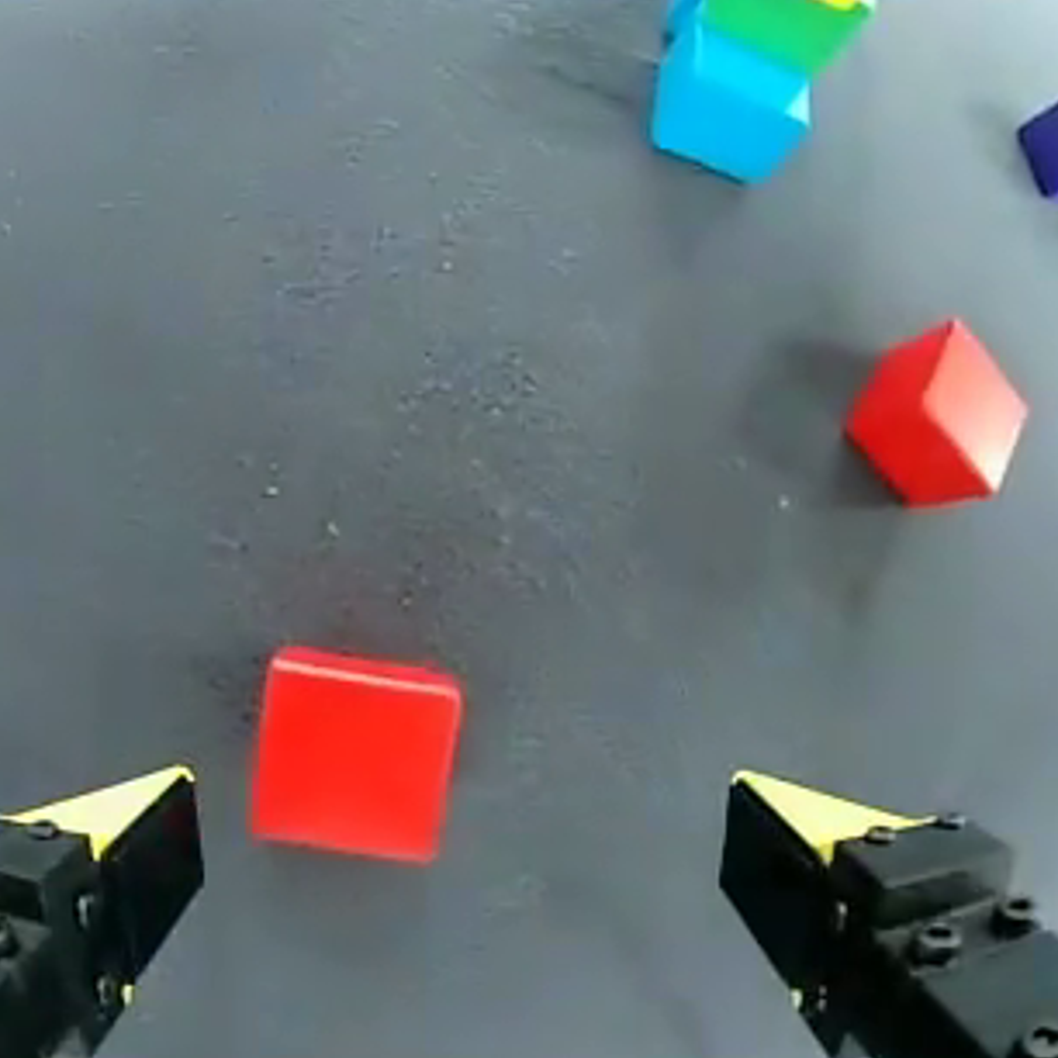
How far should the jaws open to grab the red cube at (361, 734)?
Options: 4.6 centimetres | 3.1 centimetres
3.1 centimetres

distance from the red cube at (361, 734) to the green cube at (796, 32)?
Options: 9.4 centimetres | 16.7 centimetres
16.7 centimetres

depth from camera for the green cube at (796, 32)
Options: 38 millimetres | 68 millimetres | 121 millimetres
121 millimetres

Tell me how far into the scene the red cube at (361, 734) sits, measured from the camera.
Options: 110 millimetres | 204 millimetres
110 millimetres

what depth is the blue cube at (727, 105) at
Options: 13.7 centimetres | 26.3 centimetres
13.7 centimetres

